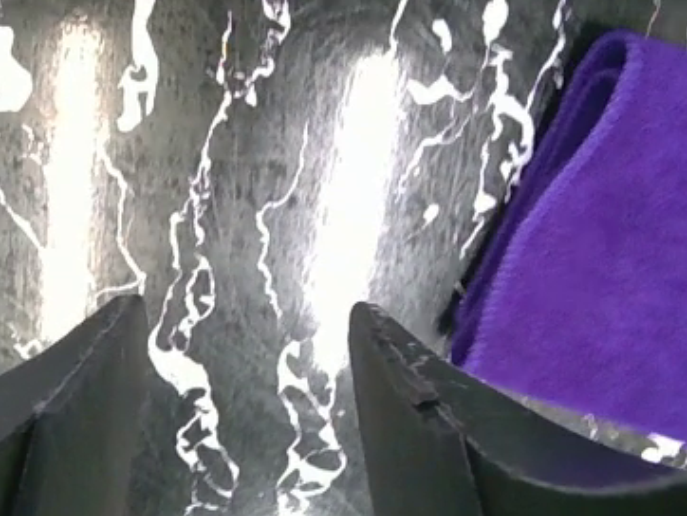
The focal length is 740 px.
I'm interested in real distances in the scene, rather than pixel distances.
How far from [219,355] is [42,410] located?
22.5 cm

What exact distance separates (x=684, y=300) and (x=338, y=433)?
15.0 cm

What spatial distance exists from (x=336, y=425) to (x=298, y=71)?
6.06 inches

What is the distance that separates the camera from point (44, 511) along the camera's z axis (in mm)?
80

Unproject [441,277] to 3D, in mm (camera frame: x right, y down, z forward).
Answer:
(39, 8, 308)

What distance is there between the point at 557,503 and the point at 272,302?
25.3cm

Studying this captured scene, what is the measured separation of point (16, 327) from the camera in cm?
29.1

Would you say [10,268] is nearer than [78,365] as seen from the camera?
No

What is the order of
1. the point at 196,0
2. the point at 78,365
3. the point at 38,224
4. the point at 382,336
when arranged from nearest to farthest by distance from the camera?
the point at 78,365, the point at 382,336, the point at 196,0, the point at 38,224

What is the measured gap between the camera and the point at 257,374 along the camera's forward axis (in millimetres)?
314

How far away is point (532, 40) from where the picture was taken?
0.910 ft

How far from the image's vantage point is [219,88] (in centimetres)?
26.8

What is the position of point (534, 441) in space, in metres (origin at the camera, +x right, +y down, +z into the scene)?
(0.021, 0.020, 0.085)

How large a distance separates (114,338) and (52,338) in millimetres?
199

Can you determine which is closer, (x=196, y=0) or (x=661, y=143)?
(x=196, y=0)

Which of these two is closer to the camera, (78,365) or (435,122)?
(78,365)

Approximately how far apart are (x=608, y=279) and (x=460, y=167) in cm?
7.1

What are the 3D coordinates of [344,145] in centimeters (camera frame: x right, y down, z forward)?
(0.0, -4.3, 28.2)

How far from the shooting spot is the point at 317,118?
0.909 feet

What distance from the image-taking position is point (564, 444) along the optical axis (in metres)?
0.084

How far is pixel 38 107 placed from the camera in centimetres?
26.1

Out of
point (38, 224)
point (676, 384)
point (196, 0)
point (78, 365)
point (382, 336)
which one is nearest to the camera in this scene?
point (78, 365)

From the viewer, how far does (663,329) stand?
31.0 centimetres
